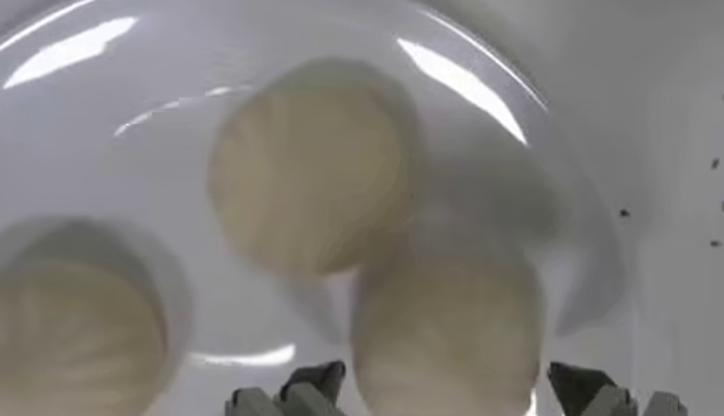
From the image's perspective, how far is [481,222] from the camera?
9.47 inches

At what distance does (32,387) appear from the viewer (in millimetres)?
201

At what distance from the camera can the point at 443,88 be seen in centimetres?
23.0

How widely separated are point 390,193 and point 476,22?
9.3cm

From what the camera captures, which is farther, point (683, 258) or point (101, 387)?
point (683, 258)

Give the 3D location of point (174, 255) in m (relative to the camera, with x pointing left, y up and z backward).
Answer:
(0.080, -0.021, -0.244)

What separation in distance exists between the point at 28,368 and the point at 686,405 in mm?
289

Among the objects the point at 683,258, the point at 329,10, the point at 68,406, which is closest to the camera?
the point at 68,406

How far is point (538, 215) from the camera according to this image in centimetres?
23.4

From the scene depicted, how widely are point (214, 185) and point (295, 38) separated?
70mm

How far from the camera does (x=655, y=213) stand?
25.1 centimetres

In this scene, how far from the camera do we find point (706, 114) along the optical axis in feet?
0.826

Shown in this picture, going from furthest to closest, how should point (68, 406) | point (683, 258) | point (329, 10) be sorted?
point (683, 258) > point (329, 10) > point (68, 406)

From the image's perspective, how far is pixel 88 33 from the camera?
0.748ft

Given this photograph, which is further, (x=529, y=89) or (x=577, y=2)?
(x=577, y=2)

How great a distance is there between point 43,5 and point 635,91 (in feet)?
0.878

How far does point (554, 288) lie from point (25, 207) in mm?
228

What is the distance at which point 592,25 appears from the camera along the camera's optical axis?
0.252 m

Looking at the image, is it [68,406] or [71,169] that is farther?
[71,169]

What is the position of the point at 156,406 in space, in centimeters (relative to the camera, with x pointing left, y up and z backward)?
(9.1, -8.9, -24.5)

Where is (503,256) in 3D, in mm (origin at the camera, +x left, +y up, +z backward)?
(-64, -22, -238)

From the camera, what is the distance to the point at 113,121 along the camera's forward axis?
237 mm
